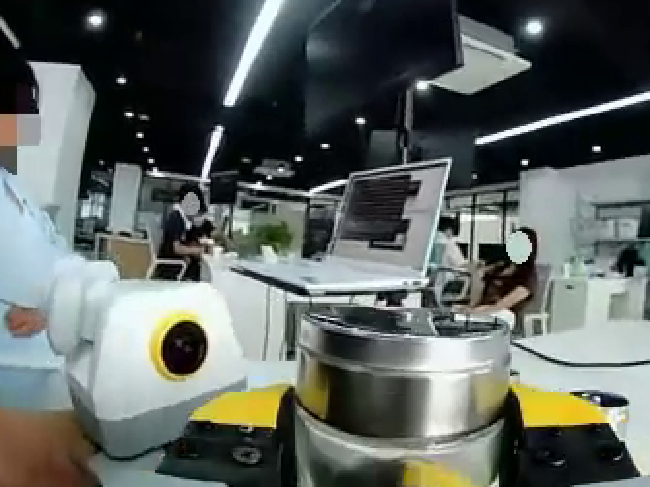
Camera-to-laptop at (x=385, y=222) range (cm)? Just the number.
86.4
how about the seasoning bottle at (x=402, y=468), is it farther than 10 centimetres from the camera
nope
What is the true 3D distance from the seasoning bottle at (x=402, y=468) to the laptop at (x=385, y=222) (cm)? Just the number.
80.0
Can you tell how much farther the camera is from the surface at (x=592, y=293) than from the surface at (x=385, y=482) (cm)? Just the number.
276.9
How far does the surface at (x=165, y=185) sit from the surface at (x=501, y=420) (cm)? Just the number.
770.7
Figure out whether the surface at (x=404, y=255) or the surface at (x=501, y=420) is nearer the camera.
surface at (x=501, y=420)
Camera distance of the surface at (x=165, y=185) (cm)? Just the number.
710.9
